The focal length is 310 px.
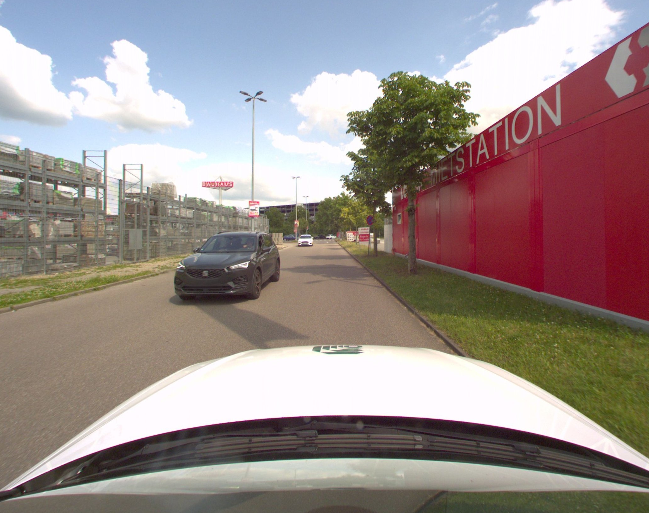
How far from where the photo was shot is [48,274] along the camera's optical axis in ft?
38.6

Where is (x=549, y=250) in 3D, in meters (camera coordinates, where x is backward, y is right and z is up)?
(-5.04, 3.80, 0.10)

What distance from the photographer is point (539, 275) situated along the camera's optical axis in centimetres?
532

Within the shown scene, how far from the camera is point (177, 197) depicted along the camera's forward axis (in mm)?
20740

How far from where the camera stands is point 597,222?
4112 mm

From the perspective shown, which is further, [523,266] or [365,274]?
[365,274]

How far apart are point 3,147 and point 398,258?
1498cm

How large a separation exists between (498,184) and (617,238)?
9.71 ft

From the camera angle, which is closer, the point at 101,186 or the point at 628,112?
the point at 628,112

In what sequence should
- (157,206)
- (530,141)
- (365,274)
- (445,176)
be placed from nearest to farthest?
(530,141)
(445,176)
(365,274)
(157,206)

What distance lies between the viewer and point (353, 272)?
479 inches

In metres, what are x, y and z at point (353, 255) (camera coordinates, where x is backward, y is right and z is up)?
(-19.81, 1.92, 0.12)

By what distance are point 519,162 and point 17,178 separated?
47.6 ft

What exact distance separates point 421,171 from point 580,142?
5.33 m

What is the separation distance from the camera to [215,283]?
7137 millimetres

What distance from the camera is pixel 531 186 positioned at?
5.38m

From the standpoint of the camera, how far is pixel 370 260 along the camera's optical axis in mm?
14957

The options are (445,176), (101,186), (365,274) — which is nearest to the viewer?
(445,176)

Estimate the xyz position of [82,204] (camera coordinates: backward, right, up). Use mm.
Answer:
(-13712, -10678, 2319)

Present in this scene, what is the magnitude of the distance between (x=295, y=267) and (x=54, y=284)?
8311mm

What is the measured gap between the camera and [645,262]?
3.51 metres

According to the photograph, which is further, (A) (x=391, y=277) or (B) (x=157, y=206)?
(B) (x=157, y=206)

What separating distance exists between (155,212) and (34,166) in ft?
25.8
